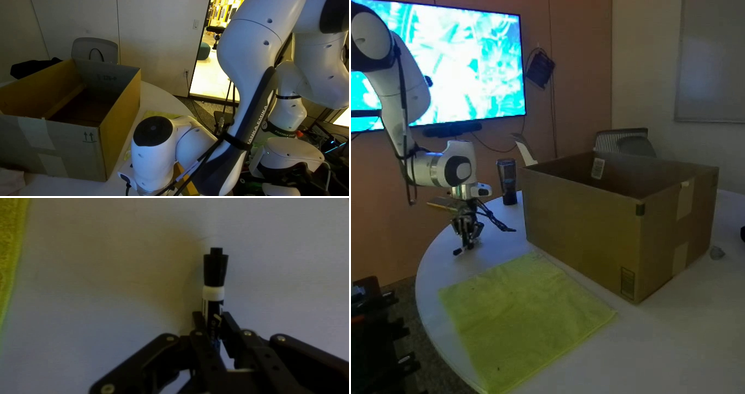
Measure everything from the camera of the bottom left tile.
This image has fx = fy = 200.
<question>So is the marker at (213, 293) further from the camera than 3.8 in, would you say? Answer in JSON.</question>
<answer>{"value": true}</answer>
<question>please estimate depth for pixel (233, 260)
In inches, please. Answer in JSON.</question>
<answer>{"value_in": 6.5}</answer>
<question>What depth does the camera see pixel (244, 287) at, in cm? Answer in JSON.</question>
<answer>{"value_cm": 17.2}</answer>
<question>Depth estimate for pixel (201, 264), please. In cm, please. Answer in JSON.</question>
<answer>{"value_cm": 16.6}</answer>
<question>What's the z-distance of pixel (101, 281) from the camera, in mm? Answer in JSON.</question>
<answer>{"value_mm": 169}</answer>
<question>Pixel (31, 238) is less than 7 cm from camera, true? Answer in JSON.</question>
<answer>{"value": false}</answer>
